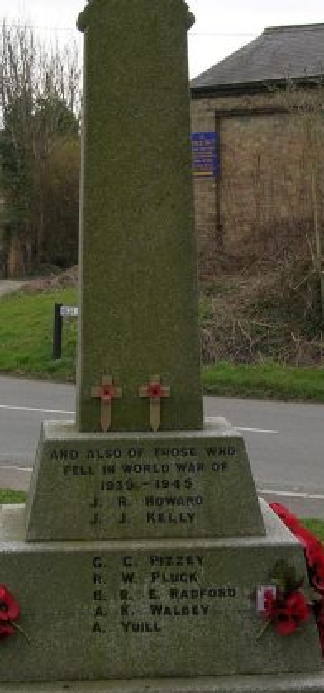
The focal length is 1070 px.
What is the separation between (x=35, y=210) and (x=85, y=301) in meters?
33.6

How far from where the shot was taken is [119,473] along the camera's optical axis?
3.88 meters

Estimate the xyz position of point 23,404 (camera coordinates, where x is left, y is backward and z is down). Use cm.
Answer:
(179, -1390, 75)

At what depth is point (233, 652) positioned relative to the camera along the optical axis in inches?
148

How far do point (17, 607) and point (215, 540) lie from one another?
0.74 m

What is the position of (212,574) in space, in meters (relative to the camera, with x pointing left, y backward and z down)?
(-0.18, -3.79, 0.80)

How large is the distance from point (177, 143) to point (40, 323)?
15669 millimetres

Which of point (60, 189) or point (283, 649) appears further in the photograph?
point (60, 189)

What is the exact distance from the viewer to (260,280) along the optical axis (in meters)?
18.2

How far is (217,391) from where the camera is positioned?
48.9 feet

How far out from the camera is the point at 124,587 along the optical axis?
12.3ft

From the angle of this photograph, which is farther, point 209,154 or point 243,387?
point 209,154

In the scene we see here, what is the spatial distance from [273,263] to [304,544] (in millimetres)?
15280

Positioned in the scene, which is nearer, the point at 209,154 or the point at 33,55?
the point at 209,154

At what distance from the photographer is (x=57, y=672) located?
12.1ft

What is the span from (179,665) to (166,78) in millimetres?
2117

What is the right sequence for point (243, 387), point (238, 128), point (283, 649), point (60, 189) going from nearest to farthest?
point (283, 649), point (243, 387), point (238, 128), point (60, 189)

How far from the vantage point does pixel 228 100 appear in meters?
22.4

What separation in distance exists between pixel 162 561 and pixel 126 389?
647mm

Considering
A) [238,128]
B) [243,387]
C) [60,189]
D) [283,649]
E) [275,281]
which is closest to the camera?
[283,649]

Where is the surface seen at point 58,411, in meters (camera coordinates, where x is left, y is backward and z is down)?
(1.27, -13.16, 0.79)

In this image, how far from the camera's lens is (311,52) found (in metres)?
23.1

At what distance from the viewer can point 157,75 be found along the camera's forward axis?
13.1ft
